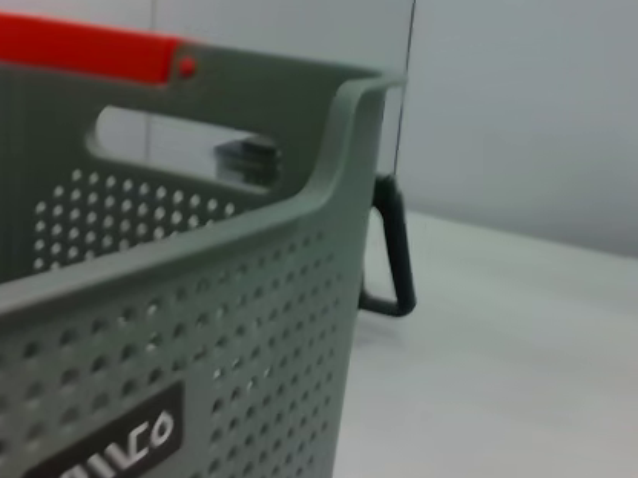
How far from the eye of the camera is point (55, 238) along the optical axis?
0.478 m

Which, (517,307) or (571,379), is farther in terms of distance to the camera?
(517,307)

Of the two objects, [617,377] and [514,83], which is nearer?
[617,377]

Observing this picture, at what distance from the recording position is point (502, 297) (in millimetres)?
715

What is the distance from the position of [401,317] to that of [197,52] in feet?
0.959

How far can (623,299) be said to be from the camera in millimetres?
741

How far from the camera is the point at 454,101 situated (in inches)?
37.14

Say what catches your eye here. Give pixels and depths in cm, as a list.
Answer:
- grey-green storage bin (105, 446): 23.7 cm

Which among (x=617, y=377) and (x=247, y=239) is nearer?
(x=247, y=239)

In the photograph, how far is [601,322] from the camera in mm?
684

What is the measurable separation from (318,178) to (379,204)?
0.270 metres

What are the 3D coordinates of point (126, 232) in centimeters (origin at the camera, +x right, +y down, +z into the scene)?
(-9.5, -0.3, 46.1)

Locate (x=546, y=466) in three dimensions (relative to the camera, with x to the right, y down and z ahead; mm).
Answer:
(114, 114, 473)

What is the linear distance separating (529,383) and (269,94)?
0.869ft

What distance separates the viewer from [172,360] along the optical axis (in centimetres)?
25.3

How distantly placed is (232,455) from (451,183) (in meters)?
0.696

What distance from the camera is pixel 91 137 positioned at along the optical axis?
1.521 feet

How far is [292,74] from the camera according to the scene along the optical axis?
15.73 inches
